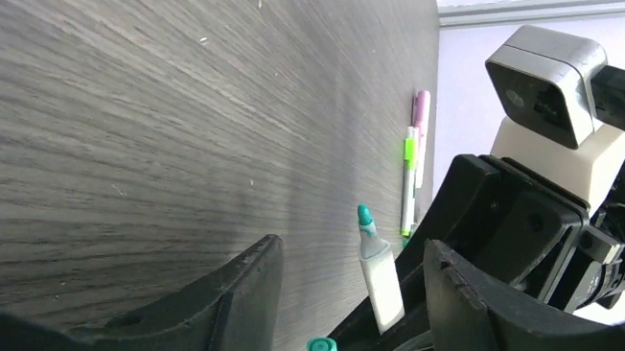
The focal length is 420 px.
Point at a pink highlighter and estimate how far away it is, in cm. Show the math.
Location: (423, 96)
Edges: (417, 188), (422, 90)
Apparent size = sqrt((422 - 417)^2 + (188 - 90)^2) = 98 px
Real size: about 11.7 cm
Depth = focal length * real size / apparent size = 420 * 11.7 / 98 = 50.1 cm
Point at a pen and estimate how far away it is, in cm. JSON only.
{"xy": [411, 143], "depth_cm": 46.0}
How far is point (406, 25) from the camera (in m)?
0.453
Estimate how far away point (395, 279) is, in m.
0.160
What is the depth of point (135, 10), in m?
0.104
